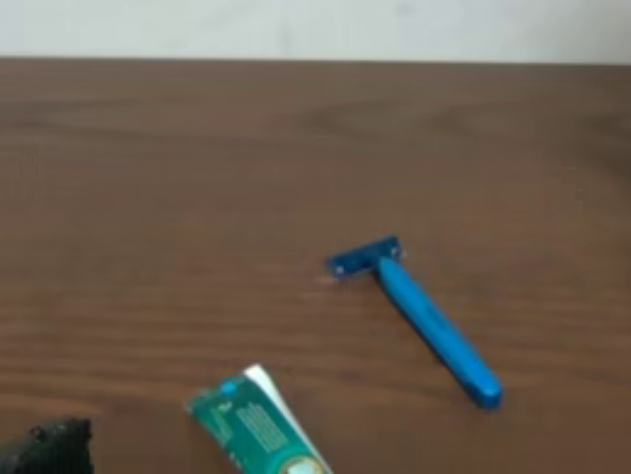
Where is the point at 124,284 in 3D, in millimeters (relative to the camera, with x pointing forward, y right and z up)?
(403, -90, -22)

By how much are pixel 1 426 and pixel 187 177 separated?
0.614ft

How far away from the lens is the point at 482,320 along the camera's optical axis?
1.200ft

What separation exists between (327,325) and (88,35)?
0.36m

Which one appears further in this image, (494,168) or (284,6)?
(284,6)

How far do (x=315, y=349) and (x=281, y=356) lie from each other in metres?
0.01

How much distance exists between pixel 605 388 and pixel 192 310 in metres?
0.19

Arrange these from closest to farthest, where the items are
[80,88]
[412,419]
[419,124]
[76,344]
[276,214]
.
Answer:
[412,419] < [76,344] < [276,214] < [419,124] < [80,88]

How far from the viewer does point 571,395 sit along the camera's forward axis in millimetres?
325

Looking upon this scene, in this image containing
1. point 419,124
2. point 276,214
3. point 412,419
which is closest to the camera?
point 412,419

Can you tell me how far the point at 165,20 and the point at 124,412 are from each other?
35.6 cm

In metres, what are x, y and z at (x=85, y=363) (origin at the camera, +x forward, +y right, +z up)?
(0.360, -0.095, -0.053)

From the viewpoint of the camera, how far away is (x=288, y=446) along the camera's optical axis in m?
0.29

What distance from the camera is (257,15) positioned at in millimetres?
595

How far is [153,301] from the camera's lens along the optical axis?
1.286 feet

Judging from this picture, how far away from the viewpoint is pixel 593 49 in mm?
587

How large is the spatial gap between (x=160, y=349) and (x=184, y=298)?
1.37 inches

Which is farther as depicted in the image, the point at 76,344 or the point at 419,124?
the point at 419,124

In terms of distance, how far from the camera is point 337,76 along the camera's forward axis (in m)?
0.59

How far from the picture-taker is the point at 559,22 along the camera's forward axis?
0.58 metres

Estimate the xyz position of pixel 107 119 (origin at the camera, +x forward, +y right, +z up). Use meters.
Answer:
(0.545, -0.134, 0.079)

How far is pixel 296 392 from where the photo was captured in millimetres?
338
